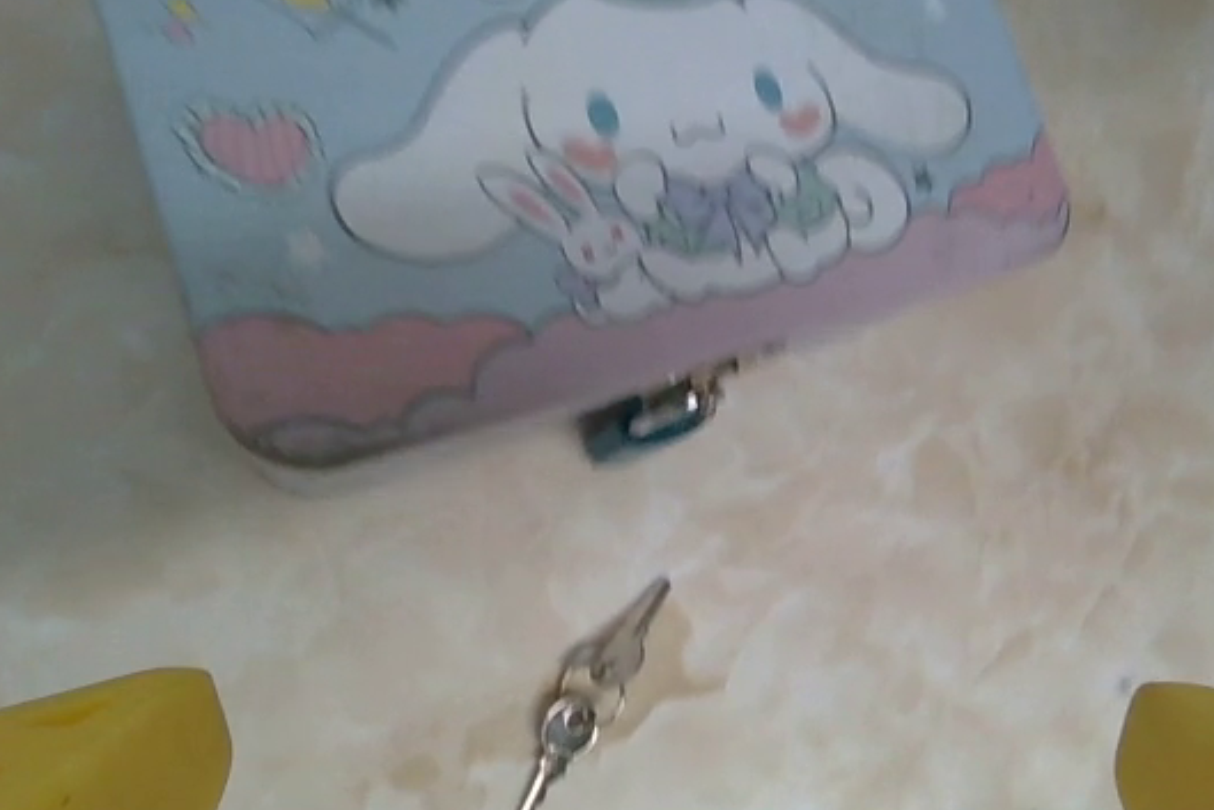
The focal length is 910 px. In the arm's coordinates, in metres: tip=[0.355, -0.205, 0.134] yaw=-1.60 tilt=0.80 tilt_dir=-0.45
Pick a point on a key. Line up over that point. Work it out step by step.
Key: at (572, 728)
Going straight down, the gripper lands at: (464, 673)
Error right in the image ≈ 0.025 m
Error up in the image ≈ -0.012 m
Image right, in the arm's axes = (cos(yaw), sin(yaw)) = (cos(-1.60), sin(-1.60)) = (-0.029, -1.000)
Image up, in the arm's axes = (-sin(yaw), cos(yaw)) = (1.000, -0.029)
Move = error right × image right + error up × image up = 0.025 × (-0.029, -1.000) + (-0.012) × (1.000, -0.029) = (-0.013, -0.025) m
Goal = tip + move = (0.355, -0.205) + (-0.013, -0.025) = (0.342, -0.230) m
Length of the move = √((-0.013)² + (-0.025)²) = 0.028 m
Lined up before the move (within 0.02 m)? 0.028 ≥ 0.02, so no
